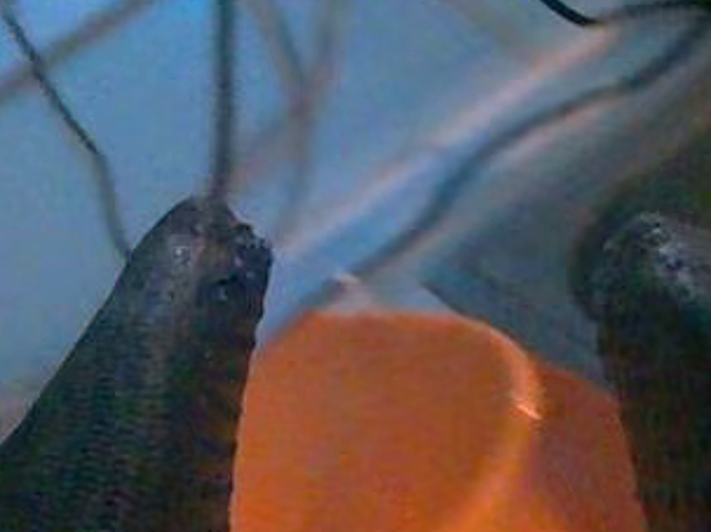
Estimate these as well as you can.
How far off is the spot at (146, 324) from whoever took this picture? Around 8 centimetres
Which one's further back, the spot at (552, 214) or the spot at (207, 364)? The spot at (552, 214)
Depth estimate for the spot at (623, 331), please. Around 9 centimetres
